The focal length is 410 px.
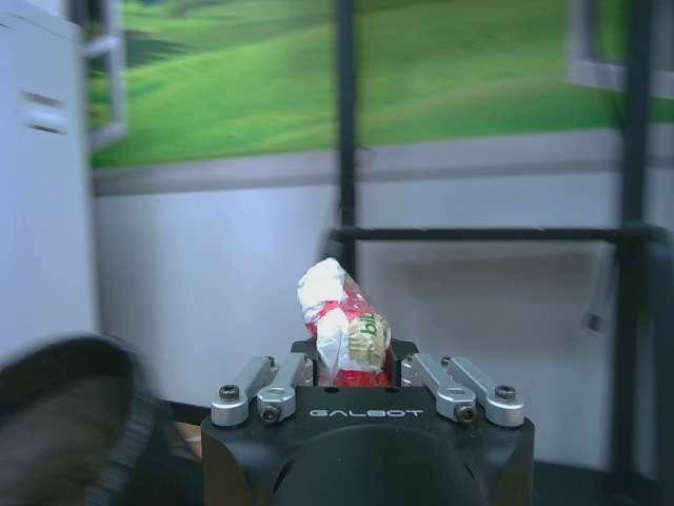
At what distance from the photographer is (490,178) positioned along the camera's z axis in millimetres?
902

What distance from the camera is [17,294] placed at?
0.828 metres

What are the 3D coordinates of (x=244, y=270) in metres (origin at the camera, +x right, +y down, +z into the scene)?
(-0.240, 0.039, 1.136)

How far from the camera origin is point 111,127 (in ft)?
4.104

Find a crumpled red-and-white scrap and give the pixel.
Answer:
(339, 332)

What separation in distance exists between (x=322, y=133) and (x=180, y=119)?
439 mm

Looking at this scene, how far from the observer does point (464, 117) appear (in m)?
0.907

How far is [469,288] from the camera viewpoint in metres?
0.936

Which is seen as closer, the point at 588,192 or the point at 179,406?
the point at 588,192

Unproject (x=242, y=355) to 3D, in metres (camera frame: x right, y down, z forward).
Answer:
(-0.251, 0.280, 1.161)

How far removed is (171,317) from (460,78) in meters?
1.019

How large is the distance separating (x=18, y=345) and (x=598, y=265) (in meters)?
1.196

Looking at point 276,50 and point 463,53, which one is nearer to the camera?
point 463,53

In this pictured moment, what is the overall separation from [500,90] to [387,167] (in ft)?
0.954

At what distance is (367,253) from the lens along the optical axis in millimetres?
1007

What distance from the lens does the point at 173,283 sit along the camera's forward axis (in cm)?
122.6

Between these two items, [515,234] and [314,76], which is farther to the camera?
[314,76]

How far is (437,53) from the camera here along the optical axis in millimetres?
915
